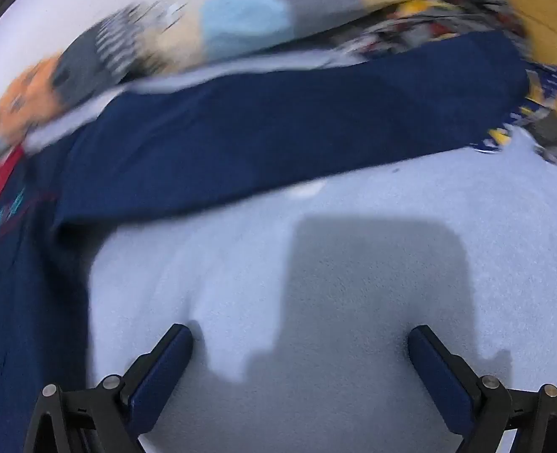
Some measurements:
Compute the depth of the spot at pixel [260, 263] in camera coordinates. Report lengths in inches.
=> 4.5 in
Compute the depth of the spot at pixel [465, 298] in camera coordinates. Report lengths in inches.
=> 3.8 in
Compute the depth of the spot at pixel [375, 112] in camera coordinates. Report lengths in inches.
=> 7.1 in
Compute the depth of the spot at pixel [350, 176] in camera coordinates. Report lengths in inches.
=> 5.8 in
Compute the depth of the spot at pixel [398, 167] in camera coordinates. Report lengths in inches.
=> 6.2 in
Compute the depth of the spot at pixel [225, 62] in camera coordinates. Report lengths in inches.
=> 12.5 in
